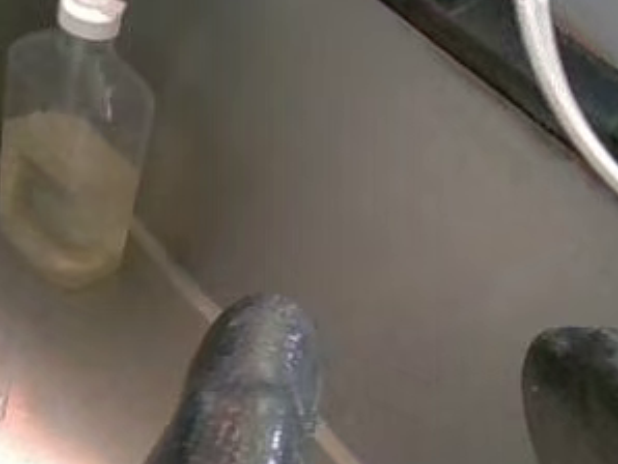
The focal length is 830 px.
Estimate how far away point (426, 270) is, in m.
0.389
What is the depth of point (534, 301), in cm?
35.5
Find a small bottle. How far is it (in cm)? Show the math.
Position in the image: (79, 108)
Opposite edges: (3, 128), (145, 139)
Apparent size = √((145 - 3)² + (139 - 128)²) = 142 px
Physical size ≈ 7.9 cm
Distance from the camera = focal length · physical size / apparent size = 830 · 7.9 / 142 = 46.2 cm
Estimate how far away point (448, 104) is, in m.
0.353
